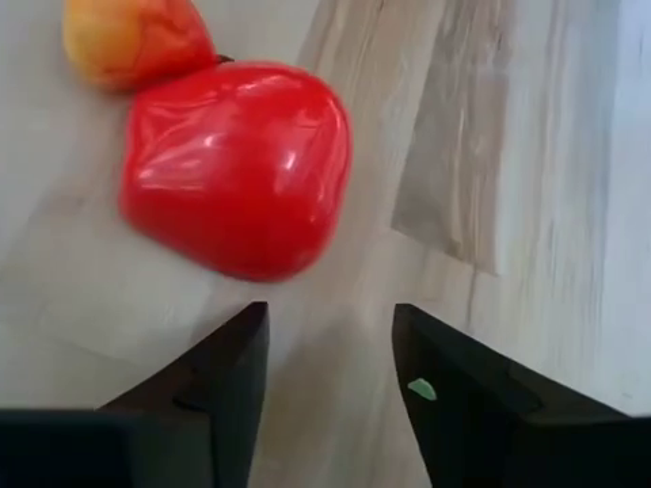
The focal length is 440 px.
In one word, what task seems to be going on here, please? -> Grasping
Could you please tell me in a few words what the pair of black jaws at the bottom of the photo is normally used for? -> Gripping and holding objects
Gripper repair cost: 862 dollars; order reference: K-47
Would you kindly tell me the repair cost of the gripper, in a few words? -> 862 dollars
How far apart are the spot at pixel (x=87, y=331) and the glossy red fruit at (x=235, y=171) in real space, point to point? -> Around 2 inches.
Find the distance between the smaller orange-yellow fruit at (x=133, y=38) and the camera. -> Around 4 inches.
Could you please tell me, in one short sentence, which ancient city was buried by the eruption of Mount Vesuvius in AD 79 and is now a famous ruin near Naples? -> The ancient city was Pompeii.
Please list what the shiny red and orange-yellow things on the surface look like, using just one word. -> Fruits
